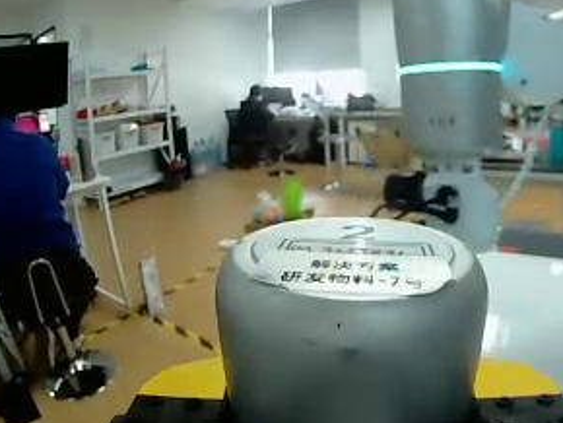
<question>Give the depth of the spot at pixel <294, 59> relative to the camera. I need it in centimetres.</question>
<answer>about 559.4 cm</answer>
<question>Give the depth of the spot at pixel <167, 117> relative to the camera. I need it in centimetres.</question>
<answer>about 499.0 cm</answer>
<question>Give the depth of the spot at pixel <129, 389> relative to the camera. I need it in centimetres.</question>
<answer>about 153.6 cm</answer>
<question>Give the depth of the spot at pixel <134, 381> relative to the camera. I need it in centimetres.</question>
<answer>about 158.7 cm</answer>
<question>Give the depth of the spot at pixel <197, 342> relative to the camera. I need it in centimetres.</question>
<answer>about 186.3 cm</answer>
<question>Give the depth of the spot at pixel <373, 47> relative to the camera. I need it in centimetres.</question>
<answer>about 504.5 cm</answer>
